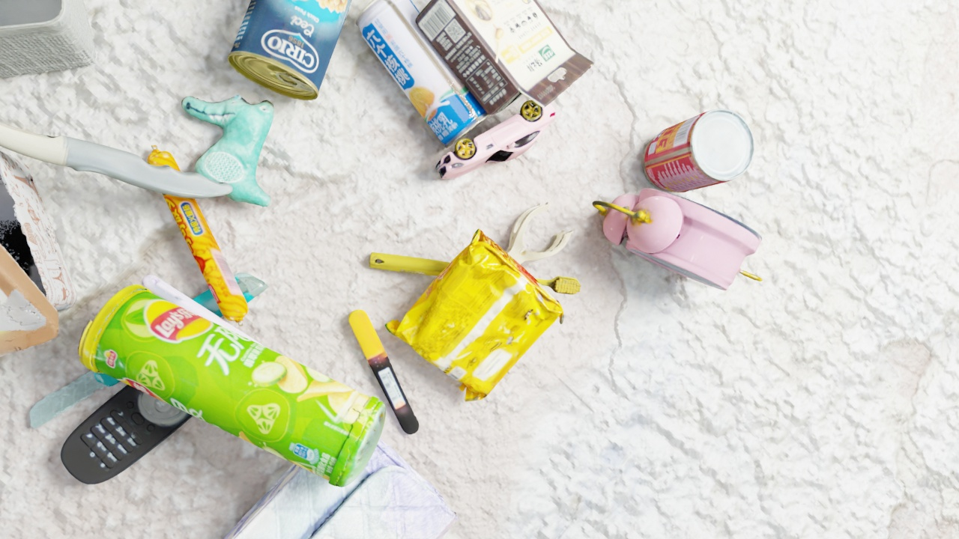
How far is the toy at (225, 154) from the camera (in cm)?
57.5
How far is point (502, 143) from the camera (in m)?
0.604
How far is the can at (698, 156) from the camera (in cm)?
65.3
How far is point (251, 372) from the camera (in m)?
0.480
